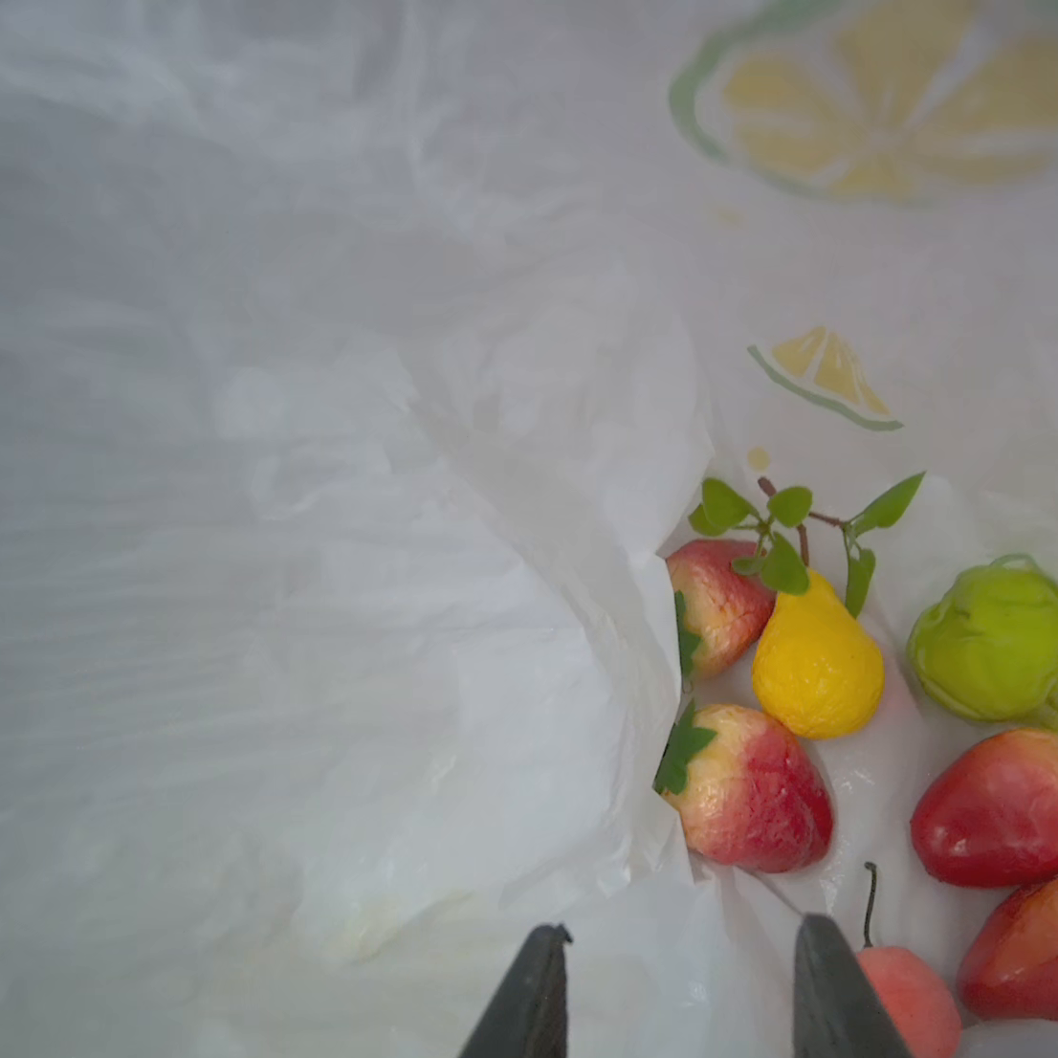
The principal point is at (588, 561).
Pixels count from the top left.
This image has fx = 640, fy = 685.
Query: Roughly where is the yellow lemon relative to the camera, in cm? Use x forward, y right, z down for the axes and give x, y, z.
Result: [25.6, 7.8, 3.4]
